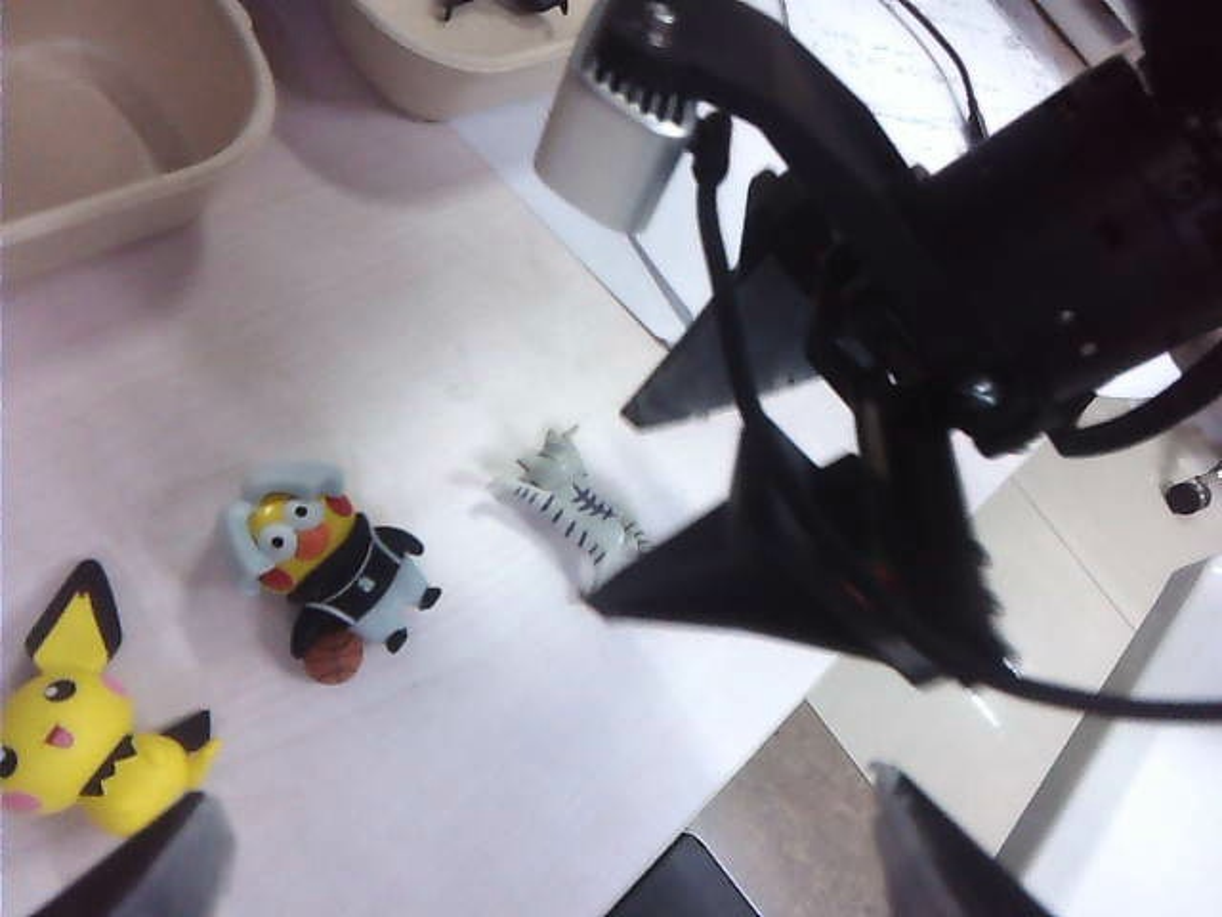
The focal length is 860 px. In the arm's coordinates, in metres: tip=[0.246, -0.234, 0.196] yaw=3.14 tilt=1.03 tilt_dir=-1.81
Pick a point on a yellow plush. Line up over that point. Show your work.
Yellow plush: pixel (77, 717)
Going straight down, the gripper lands at: (359, 865)
Error right in the picture ≈ -0.071 m
Error up in the picture ≈ 0.027 m
Picture right, in the arm's axes = (cos(yaw), sin(yaw)) = (cos(3.14), sin(3.14)) = (-1.000, 0.002)
Picture up, in the arm's axes = (-sin(yaw), cos(yaw)) = (-0.002, -1.000)
Move = error right × picture right + error up × picture up = -0.071 × (-1.000, 0.002) + 0.027 × (-0.002, -1.000) = (0.071, -0.027) m
Target = tip + move = (0.246, -0.234) + (0.071, -0.027) = (0.317, -0.261) m
Length of the move = √(0.071² + (-0.027)²) = 0.076 m
Lined up already (within 0.02 m)? 0.076 ≥ 0.02, so no
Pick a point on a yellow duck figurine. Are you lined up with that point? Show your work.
Yellow duck figurine: pixel (335, 575)
Going straight down, the gripper lands at: (359, 865)
Error right in the picture ≈ -0.021 m
Error up in the picture ≈ 0.069 m
Picture right, in the arm's axes = (cos(yaw), sin(yaw)) = (cos(3.14), sin(3.14)) = (-1.000, 0.002)
Picture up, in the arm's axes = (-sin(yaw), cos(yaw)) = (-0.002, -1.000)
Move = error right × picture right + error up × picture up = -0.021 × (-1.000, 0.002) + 0.069 × (-0.002, -1.000) = (0.021, -0.069) m
Target = tip + move = (0.246, -0.234) + (0.021, -0.069) = (0.267, -0.303) m
Length of the move = √(0.021² + (-0.069)²) = 0.072 m
Lined up (within 0.02 m)? 0.072 ≥ 0.02, so no
